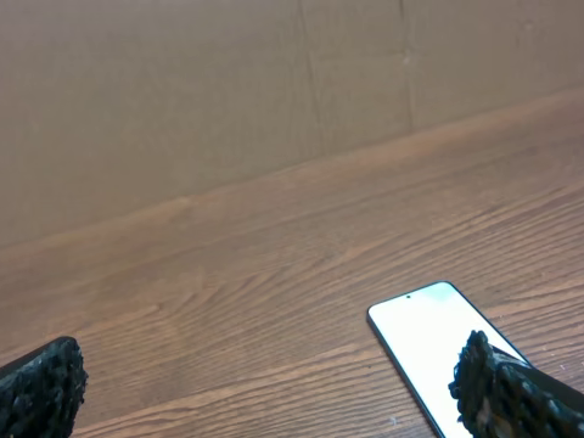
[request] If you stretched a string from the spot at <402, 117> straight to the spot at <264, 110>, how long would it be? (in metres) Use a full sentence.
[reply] The spot at <402, 117> and the spot at <264, 110> sit about 0.22 m from each other.
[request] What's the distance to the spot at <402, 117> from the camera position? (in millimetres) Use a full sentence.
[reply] Along the camera's viewing axis, the spot at <402, 117> is 635 mm out.
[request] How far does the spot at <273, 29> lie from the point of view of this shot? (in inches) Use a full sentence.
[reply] The spot at <273, 29> is at a depth of 21 in.
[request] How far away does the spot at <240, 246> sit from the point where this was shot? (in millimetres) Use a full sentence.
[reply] Measured from the camera, the spot at <240, 246> is 460 mm away.
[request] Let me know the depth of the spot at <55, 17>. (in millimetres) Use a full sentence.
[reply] The estimated depth of the spot at <55, 17> from the camera is 486 mm.
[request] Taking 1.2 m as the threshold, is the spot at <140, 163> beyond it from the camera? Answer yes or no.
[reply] no
